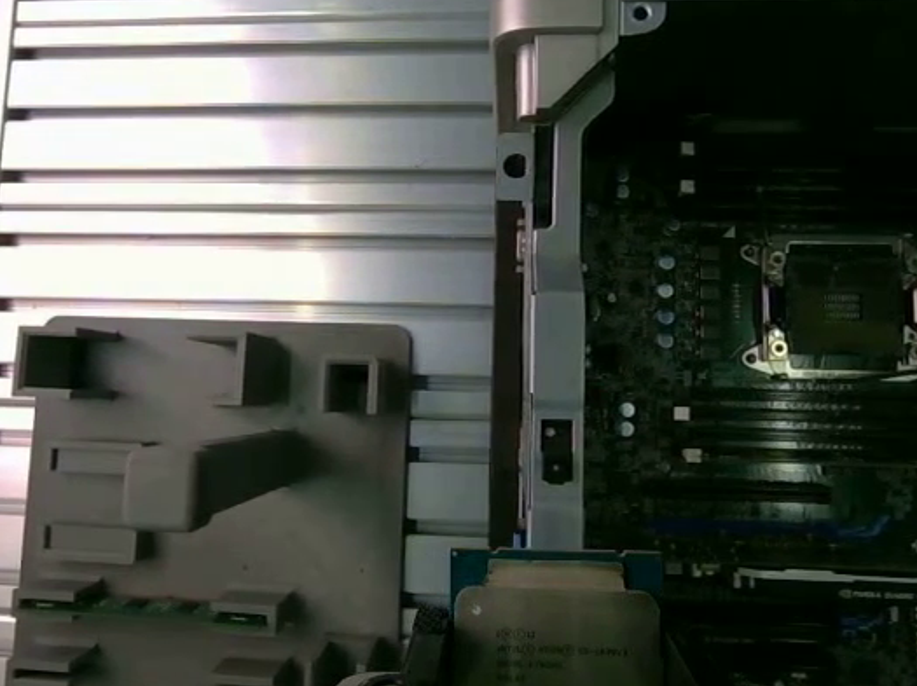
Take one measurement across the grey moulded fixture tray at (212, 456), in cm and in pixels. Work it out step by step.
True span ≈ 21.3 cm
Opposite edges: (28, 504), (402, 515)
Span in pixels = √((402 − 28)² + (515 − 504)²) = 374 px
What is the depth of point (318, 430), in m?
0.381
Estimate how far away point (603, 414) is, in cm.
35.6
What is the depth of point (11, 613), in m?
0.361
